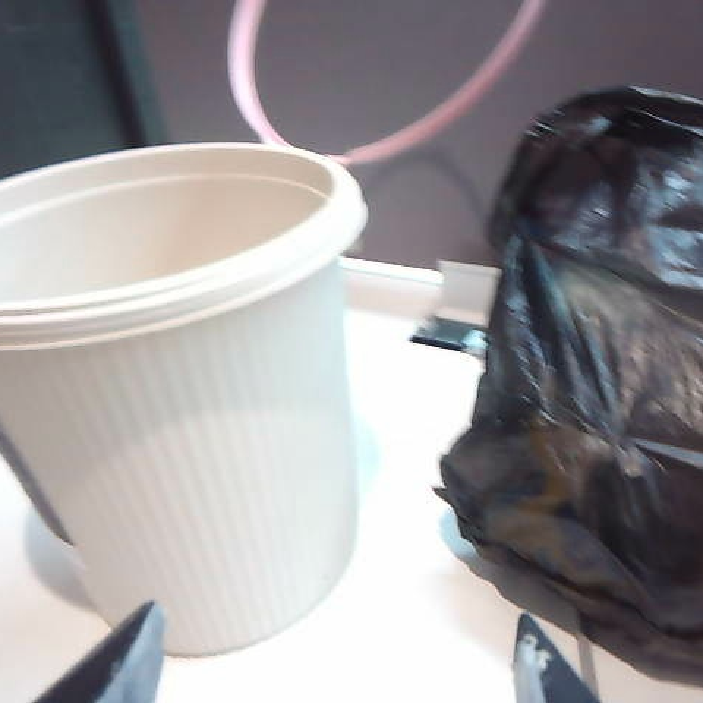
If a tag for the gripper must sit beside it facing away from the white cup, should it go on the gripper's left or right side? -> right
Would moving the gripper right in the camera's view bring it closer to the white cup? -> no
